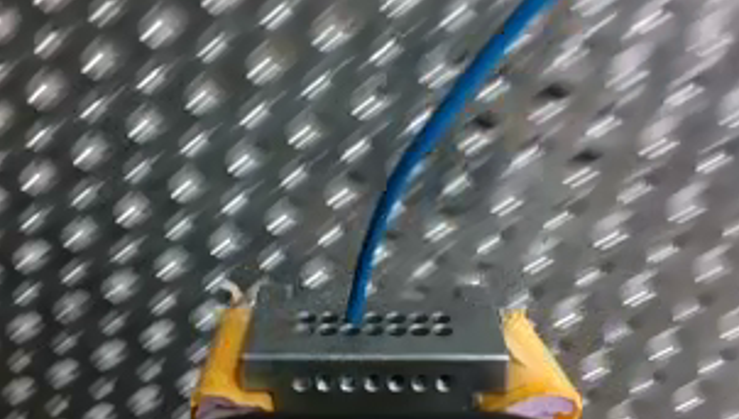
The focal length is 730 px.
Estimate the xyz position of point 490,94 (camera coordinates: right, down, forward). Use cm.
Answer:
(3.0, -2.9, 18.7)

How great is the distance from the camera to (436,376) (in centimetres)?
11.1

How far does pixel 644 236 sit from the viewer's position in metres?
0.197

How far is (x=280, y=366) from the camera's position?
0.360ft

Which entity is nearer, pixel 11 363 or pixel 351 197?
pixel 351 197

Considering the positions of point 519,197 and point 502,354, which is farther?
point 519,197

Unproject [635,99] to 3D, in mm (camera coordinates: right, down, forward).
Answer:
(65, -27, 183)

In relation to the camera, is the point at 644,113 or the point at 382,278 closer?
the point at 644,113

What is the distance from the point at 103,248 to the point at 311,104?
3.15 inches

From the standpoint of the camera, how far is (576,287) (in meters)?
0.206

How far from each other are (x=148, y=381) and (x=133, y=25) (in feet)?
0.376

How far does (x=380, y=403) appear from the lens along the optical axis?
111 millimetres

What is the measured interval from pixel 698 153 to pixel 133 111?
14.8 cm

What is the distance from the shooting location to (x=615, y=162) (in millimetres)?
190

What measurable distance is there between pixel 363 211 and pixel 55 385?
12.6 cm

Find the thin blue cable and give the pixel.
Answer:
(439, 123)

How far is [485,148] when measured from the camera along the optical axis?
0.193 meters

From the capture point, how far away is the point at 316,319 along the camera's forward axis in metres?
0.119
